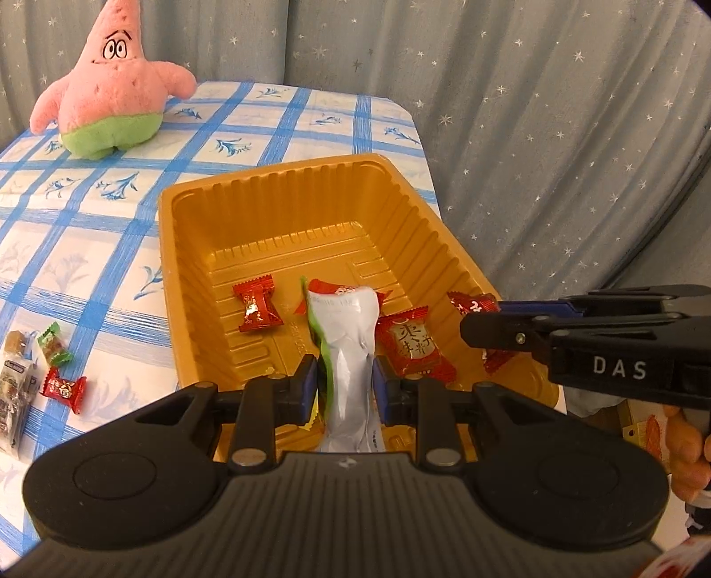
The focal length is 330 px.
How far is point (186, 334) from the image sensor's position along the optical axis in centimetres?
17.2

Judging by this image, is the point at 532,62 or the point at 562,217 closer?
the point at 532,62

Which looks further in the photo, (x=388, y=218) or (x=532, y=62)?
(x=532, y=62)

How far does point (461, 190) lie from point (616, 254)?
617 mm

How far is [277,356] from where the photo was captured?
24.0 centimetres

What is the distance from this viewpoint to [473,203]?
0.889 meters

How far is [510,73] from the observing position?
22.65 inches

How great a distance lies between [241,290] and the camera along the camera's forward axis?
253mm

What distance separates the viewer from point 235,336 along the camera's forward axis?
243 millimetres

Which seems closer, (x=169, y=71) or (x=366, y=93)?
(x=169, y=71)

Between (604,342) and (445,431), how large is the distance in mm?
62

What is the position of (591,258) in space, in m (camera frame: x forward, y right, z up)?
(0.917, 0.846, 0.079)

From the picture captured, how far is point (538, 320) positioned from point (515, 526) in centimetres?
9.7

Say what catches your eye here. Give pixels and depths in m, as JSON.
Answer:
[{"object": "curtain", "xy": [533, 111], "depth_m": 0.636}, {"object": "pink starfish plush", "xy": [113, 85], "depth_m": 0.278}, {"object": "blue-checked tablecloth", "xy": [89, 214], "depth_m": 0.293}, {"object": "orange tray", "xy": [285, 209], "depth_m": 0.296}]

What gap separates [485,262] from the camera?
1002 millimetres

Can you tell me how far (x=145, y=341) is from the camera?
0.748ft

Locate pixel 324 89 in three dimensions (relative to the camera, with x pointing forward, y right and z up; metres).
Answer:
(0.658, -0.050, 0.432)

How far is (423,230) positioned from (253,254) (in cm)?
15.1
